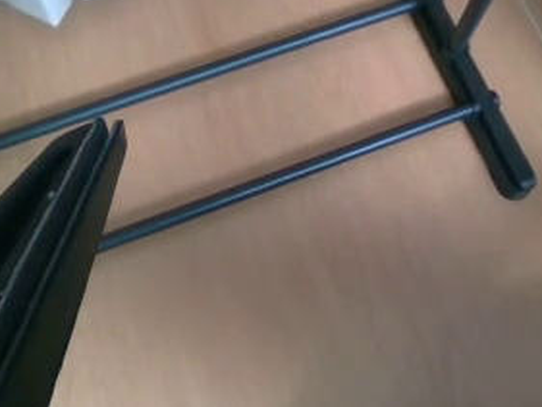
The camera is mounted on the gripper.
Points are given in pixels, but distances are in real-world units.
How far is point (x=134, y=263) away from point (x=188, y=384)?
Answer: 15.1 cm.
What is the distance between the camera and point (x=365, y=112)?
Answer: 79.5 cm.
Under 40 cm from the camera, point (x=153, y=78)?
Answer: No.
